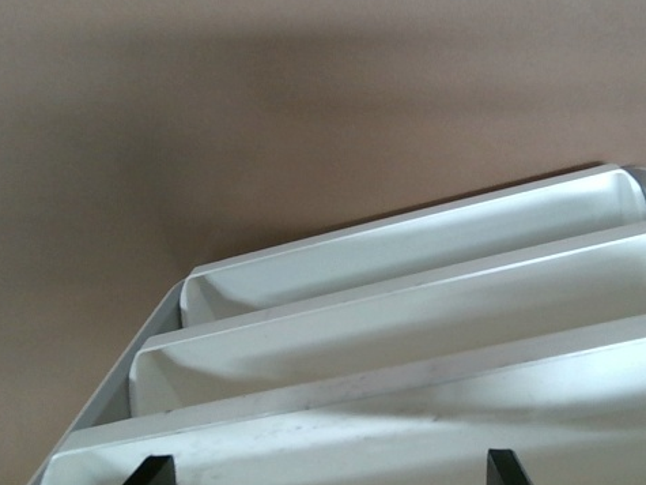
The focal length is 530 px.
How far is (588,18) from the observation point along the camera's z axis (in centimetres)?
24.6

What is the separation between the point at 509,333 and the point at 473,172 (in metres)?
0.101

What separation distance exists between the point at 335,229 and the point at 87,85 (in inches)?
6.02

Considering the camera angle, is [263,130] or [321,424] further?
[263,130]

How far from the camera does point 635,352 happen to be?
0.149 metres

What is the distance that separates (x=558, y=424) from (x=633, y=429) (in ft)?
0.079

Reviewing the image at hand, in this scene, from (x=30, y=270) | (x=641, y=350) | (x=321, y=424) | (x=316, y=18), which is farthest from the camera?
(x=30, y=270)

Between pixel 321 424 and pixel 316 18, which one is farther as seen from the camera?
pixel 316 18

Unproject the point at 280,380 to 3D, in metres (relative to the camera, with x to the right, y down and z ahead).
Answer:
(-0.019, 0.065, 0.249)

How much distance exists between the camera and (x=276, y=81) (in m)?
0.279

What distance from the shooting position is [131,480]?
0.135 metres

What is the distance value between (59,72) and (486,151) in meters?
0.229

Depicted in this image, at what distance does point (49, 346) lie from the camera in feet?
1.253

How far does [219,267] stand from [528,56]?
20.5 cm

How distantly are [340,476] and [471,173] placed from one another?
177 millimetres

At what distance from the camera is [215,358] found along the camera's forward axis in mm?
257

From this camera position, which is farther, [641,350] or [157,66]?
[157,66]

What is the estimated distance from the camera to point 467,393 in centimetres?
16.2

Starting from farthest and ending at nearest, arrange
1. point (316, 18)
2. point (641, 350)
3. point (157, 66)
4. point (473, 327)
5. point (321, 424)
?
1. point (157, 66)
2. point (316, 18)
3. point (473, 327)
4. point (321, 424)
5. point (641, 350)

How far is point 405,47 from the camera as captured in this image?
263 millimetres

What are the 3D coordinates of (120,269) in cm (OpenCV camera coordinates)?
(-12.7, 1.7, 34.4)

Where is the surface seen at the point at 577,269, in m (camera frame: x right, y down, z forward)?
(0.106, 0.011, 0.211)

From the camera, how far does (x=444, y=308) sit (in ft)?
0.743
